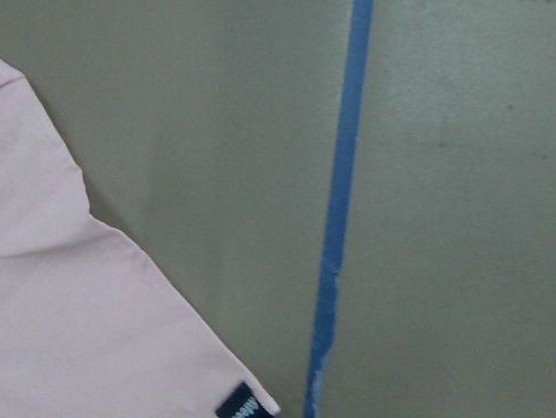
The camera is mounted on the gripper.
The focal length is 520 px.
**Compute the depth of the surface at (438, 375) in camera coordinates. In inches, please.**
roughly 9.1in

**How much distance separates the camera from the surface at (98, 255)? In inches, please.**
roughly 10.3in

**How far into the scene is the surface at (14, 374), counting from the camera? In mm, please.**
roughly 255mm

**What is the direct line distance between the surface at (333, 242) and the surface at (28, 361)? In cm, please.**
roughly 15.8cm

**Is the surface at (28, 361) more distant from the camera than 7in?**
yes

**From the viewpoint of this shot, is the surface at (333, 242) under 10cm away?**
no

